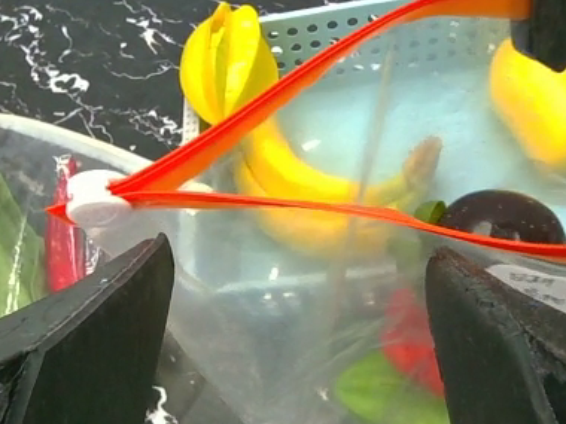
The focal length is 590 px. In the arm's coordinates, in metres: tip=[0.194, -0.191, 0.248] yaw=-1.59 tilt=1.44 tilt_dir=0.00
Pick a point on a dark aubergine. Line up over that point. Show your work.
Dark aubergine: at (493, 212)
Going straight down, the gripper lands at: (347, 419)
Gap right in the image ≈ 0.070 m
Gap up in the image ≈ 0.057 m
Image right, in the arm's axes = (cos(yaw), sin(yaw)) = (cos(-1.59), sin(-1.59)) = (-0.019, -1.000)
Image up, in the arm's axes = (-sin(yaw), cos(yaw)) = (1.000, -0.019)
Move = gap right * image right + gap up * image up = 0.070 * (-0.019, -1.000) + 0.057 * (1.000, -0.019) = (0.056, -0.071) m
Goal = tip + move = (0.194, -0.191) + (0.056, -0.071) = (0.250, -0.262) m
Length of the move = sqrt(0.056^2 + (-0.071)^2) = 0.090 m
Lined up before the move (within 0.02 m)? 0.090 >= 0.02, so no
